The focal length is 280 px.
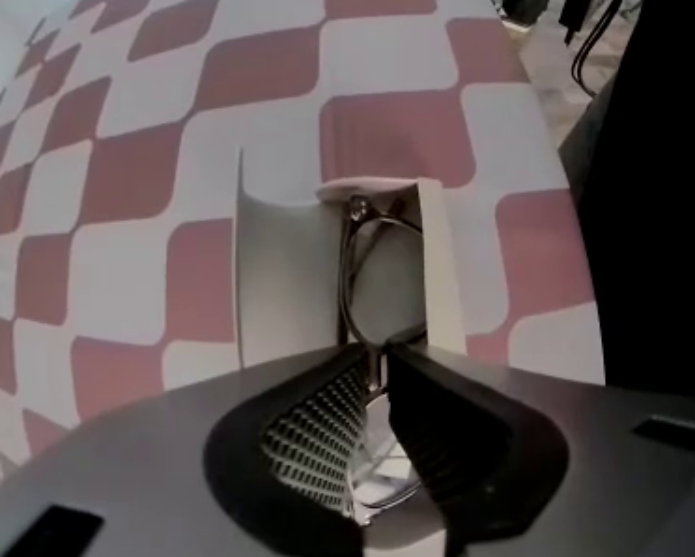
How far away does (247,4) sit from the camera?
0.496ft

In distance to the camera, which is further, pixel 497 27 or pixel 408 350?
pixel 497 27

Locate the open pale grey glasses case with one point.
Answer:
(284, 277)

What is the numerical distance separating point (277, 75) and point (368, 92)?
61 mm

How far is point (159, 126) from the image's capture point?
0.499 feet

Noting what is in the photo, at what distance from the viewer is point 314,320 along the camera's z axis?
14.6 centimetres

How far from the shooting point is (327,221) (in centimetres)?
14.0

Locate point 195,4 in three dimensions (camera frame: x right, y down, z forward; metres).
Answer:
(-0.142, -0.225, 0.157)

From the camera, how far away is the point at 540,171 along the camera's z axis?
12.8 centimetres

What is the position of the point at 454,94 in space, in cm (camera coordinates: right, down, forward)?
(6.3, -10.6, 13.4)

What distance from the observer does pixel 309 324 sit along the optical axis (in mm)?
145

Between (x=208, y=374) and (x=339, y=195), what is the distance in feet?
0.38

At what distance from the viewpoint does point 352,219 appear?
0.14 metres

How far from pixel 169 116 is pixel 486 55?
21.7cm

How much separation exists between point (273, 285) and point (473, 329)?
0.10 metres

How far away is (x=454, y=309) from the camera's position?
125mm

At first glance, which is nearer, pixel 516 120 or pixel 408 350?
pixel 408 350
